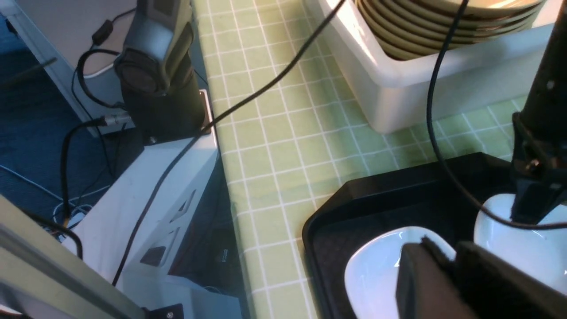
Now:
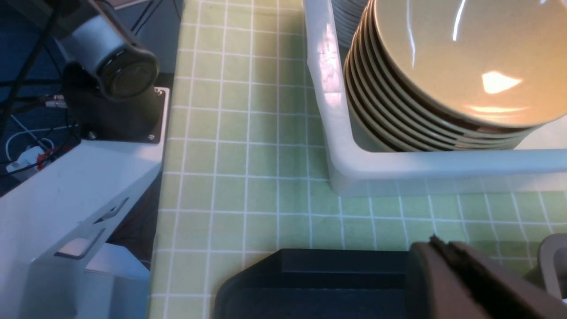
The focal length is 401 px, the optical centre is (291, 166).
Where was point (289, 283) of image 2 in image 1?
[362, 211]
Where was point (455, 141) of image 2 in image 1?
[473, 39]
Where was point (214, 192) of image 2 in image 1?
[270, 157]
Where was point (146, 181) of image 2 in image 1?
[208, 169]
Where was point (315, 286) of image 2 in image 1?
[385, 209]
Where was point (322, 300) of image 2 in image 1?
[396, 220]
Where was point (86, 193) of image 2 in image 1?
[158, 192]
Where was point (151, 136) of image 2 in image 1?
[203, 128]
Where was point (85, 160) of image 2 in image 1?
[150, 165]
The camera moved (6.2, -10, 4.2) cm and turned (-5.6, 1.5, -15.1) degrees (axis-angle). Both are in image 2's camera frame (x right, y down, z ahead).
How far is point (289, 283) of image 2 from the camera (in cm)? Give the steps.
In image 1: (362, 211)
Lens distortion: small
Without the rotation = (362, 211) rotated by (5.6, -1.5, 15.1) degrees = (342, 187)
Shift in y = 187 - 283 = -96 px
Pixels from centre = 187 - 166 = 21 px
Depth = (focal length * move down - pixels from centre * move ahead) / shift = (401 * (-10) - 21 * 4.2) / (-96) = (-4010 - 88.2) / (-96) = -4098.2 / (-96) = 42.7 cm
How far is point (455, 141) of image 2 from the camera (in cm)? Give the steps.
In image 1: (473, 39)
Lens distortion: small
Without the rotation = (473, 39) rotated by (5.6, -1.5, 15.1) degrees = (498, 49)
Shift in y = 49 - 141 = -92 px
Pixels from centre = 49 - 166 = -117 px
Depth = (focal length * move down - pixels from centre * move ahead) / shift = (401 * (-10) - (-117) * 4.2) / (-92) = (-4010 - (-491.4)) / (-92) = -3518.6 / (-92) = 38.2 cm
